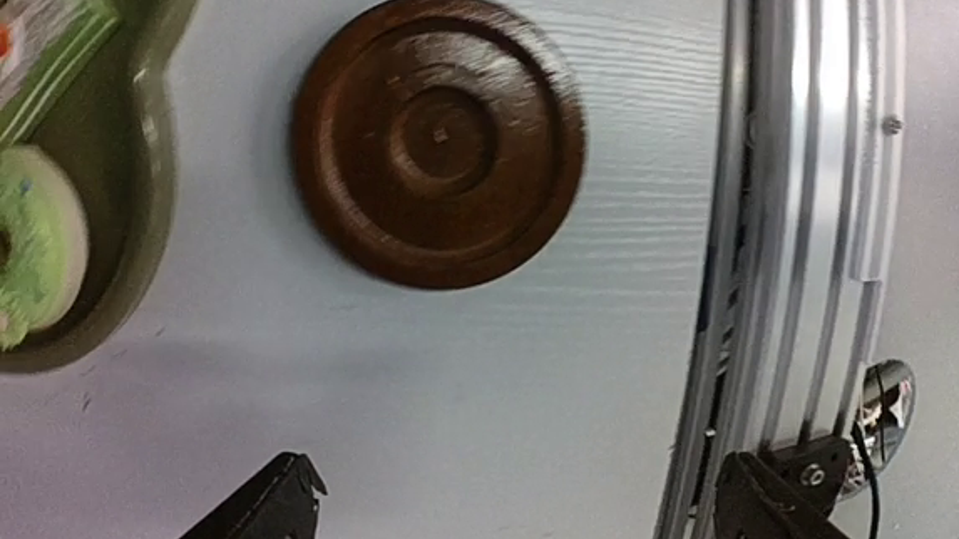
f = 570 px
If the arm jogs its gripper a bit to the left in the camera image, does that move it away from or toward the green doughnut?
Toward.

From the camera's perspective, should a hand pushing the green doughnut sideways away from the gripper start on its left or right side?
Right.

